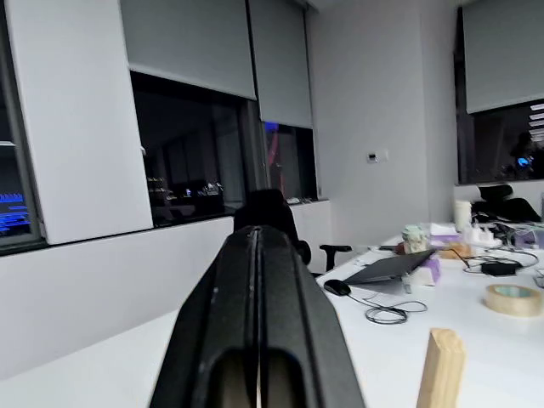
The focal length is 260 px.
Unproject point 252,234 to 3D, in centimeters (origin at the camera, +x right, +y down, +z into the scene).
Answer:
(-0.4, 0.5, 8.8)

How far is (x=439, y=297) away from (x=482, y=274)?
27.2 cm

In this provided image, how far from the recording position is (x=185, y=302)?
0.219ft

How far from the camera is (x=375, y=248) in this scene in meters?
1.30

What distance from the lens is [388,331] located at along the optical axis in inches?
24.26

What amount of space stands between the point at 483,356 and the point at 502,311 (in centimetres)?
22.3

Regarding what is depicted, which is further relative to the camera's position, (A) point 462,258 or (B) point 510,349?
(A) point 462,258

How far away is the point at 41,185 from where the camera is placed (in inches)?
42.63

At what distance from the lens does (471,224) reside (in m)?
1.21

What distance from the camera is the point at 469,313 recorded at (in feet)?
2.15

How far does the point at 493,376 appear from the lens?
17.45 inches

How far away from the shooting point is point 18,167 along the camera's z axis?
3.622 ft

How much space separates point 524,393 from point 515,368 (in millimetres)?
68

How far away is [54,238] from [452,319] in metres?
1.46

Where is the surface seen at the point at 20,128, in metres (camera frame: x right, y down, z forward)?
(-1.032, -0.381, 1.079)

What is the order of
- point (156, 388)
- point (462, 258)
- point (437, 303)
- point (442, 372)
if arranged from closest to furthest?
point (156, 388)
point (442, 372)
point (437, 303)
point (462, 258)

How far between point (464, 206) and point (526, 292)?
0.91 metres

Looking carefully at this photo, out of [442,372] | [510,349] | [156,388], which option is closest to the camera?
[156,388]

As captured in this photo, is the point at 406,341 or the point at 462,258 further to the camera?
the point at 462,258

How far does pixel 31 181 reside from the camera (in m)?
1.11

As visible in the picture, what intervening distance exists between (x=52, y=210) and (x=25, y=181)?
0.557 feet

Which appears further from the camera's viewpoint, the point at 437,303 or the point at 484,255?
the point at 484,255

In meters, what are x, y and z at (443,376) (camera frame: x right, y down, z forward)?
(0.146, 0.129, 0.211)
